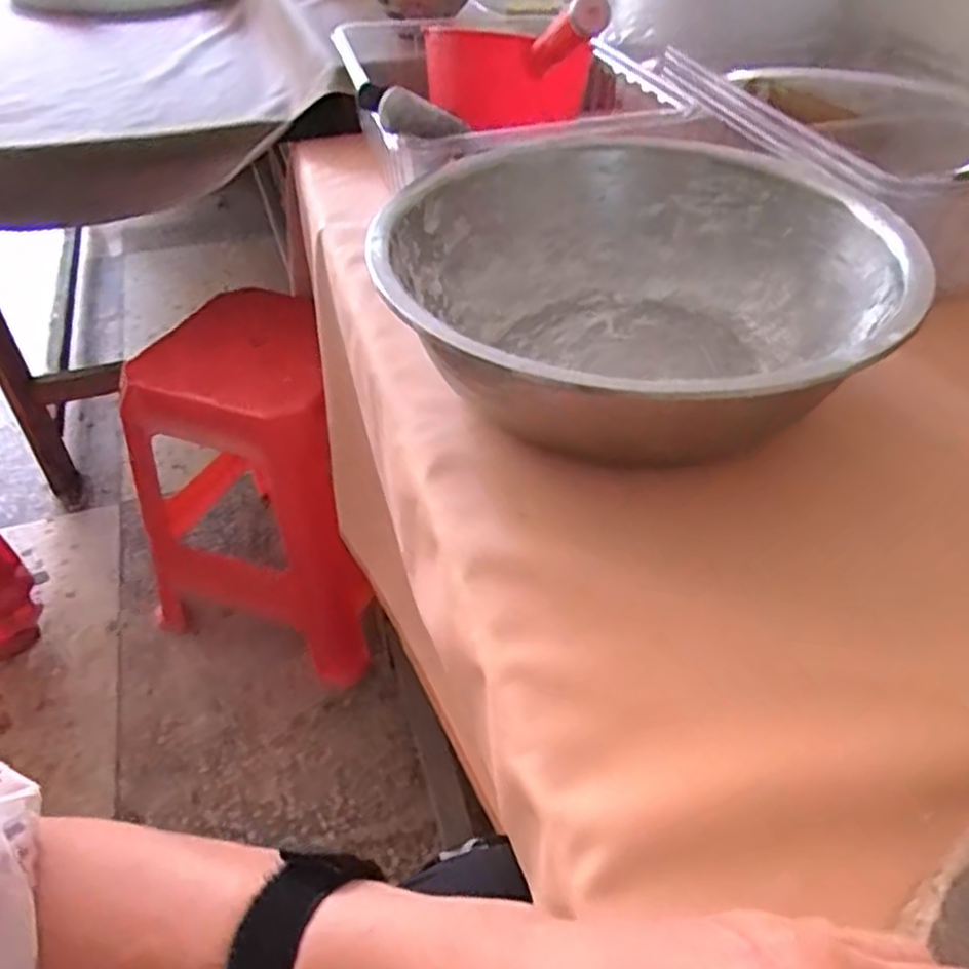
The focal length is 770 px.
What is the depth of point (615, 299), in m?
0.49
